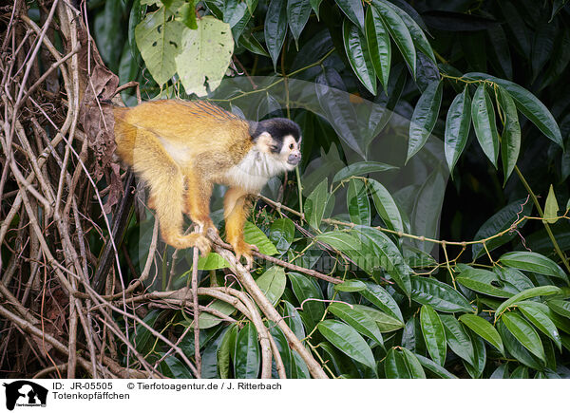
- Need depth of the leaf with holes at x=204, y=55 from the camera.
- 92.4 centimeters
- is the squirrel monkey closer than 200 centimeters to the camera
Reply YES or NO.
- YES
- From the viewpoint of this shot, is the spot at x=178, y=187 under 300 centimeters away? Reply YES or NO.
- YES
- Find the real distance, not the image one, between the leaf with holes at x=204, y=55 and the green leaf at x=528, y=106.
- 49.7 centimeters
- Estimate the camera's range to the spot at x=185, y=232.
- 102.0 centimeters
